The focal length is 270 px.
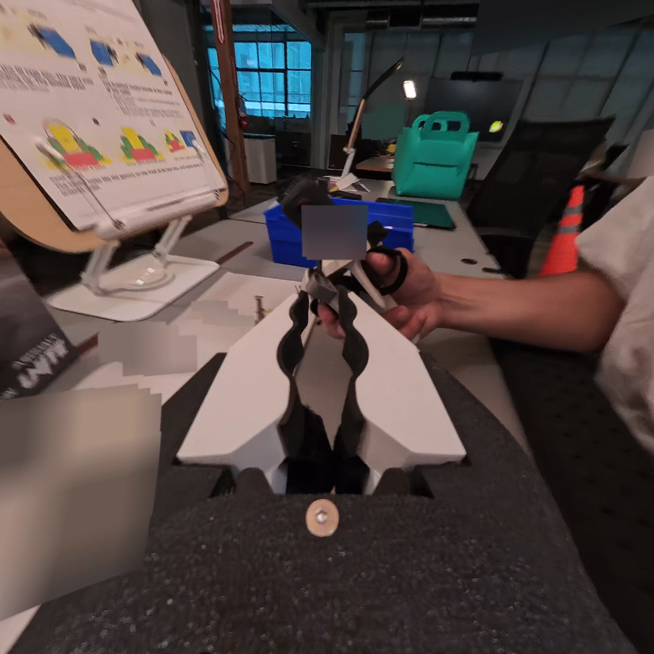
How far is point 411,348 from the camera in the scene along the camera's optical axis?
0.322 ft

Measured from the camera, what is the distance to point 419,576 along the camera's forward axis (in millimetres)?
43

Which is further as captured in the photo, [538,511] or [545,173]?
[545,173]

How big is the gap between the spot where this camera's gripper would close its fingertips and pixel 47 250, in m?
2.747

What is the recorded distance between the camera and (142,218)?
34.3cm

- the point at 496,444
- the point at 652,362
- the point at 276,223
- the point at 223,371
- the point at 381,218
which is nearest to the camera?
the point at 496,444

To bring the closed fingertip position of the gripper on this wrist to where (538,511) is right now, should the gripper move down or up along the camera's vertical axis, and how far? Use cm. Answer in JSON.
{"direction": "down", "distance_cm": 5.1}

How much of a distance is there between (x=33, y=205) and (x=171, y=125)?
25.4 centimetres

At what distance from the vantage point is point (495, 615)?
4.0 centimetres

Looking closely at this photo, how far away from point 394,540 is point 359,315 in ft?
0.264

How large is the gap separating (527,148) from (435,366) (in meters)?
1.535

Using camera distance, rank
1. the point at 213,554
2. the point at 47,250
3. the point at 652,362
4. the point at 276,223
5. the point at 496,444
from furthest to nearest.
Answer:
the point at 47,250, the point at 276,223, the point at 652,362, the point at 496,444, the point at 213,554

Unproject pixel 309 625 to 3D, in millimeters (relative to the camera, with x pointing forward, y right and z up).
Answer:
(38, -2, -42)

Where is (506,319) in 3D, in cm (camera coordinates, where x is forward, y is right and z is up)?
(32.4, 21.1, 0.9)

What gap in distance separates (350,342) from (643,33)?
8057mm

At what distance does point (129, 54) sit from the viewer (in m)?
0.374

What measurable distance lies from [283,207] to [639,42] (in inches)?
312.04

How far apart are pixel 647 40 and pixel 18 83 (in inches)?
317.27

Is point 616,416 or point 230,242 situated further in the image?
point 230,242

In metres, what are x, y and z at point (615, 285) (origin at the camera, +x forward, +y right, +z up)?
(0.319, 0.335, 0.048)

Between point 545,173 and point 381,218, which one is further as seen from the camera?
point 545,173

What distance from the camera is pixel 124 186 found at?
1.120 feet

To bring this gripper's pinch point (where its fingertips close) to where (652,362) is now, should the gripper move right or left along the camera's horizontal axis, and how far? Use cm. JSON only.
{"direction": "right", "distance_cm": 30.5}

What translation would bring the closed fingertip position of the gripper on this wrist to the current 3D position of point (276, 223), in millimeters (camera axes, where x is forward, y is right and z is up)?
(374, -97, 184)

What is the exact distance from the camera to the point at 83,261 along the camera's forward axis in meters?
1.928

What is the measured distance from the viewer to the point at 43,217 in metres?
0.270

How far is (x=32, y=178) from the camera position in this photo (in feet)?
0.875
